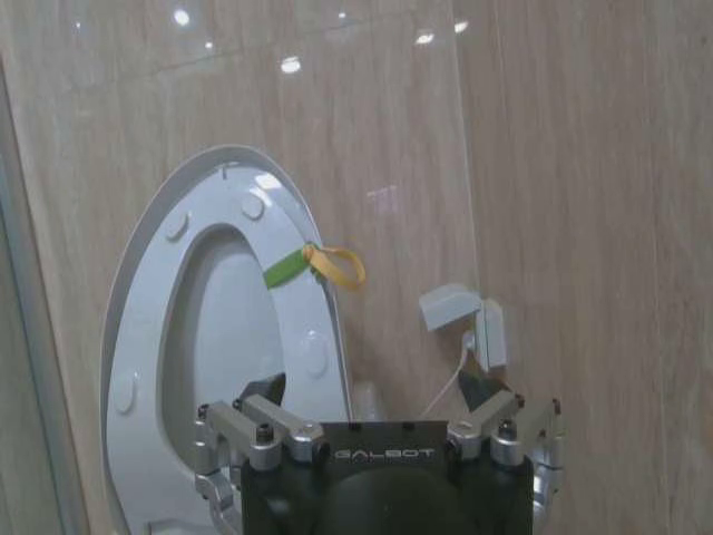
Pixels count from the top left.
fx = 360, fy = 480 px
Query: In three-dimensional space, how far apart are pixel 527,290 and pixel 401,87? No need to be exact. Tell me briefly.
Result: 44 centimetres or so.
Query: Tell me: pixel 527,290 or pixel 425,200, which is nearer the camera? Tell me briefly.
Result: The closer one is pixel 527,290.
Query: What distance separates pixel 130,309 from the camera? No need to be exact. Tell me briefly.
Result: Looks like 57 centimetres.
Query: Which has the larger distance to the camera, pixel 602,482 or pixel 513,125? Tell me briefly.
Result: Pixel 513,125 sits farther back.
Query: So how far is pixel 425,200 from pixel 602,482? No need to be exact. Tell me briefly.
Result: About 52 centimetres, straight-line.
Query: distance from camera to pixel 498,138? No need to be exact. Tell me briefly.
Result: Somewhere near 62 centimetres.
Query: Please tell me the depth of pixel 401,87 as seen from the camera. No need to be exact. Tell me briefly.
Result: I'd estimate 80 centimetres.
